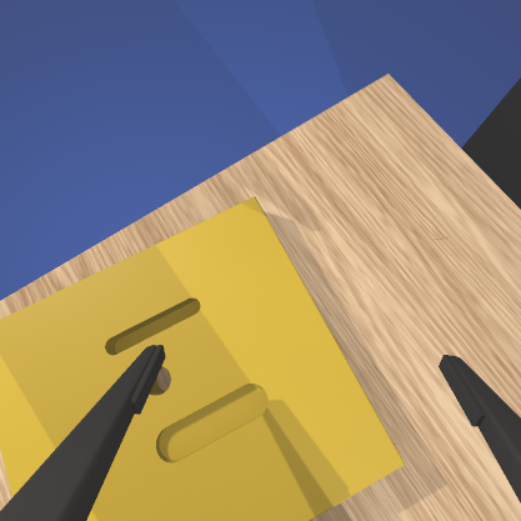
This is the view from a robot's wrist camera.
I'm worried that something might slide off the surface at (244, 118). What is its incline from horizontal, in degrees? About 0 degrees
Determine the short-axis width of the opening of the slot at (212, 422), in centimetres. About 1.5 cm
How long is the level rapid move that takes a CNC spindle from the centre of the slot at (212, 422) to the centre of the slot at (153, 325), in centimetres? About 5.2 cm
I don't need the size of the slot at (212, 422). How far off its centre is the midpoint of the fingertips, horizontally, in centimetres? About 4.8 cm
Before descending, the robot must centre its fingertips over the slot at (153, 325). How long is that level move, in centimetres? About 7.0 cm
